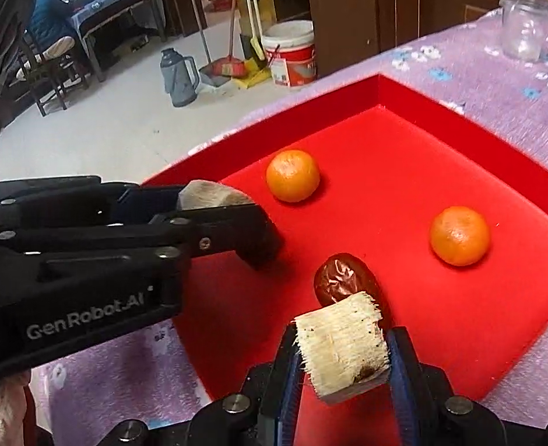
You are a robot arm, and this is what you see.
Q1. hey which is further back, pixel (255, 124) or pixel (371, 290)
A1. Pixel (255, 124).

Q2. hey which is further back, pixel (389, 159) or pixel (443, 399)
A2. Pixel (389, 159).

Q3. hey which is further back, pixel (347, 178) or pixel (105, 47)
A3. Pixel (105, 47).

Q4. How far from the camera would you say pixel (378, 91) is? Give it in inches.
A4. Approximately 11.9 inches.

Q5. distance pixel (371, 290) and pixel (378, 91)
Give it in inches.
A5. Approximately 8.3 inches.

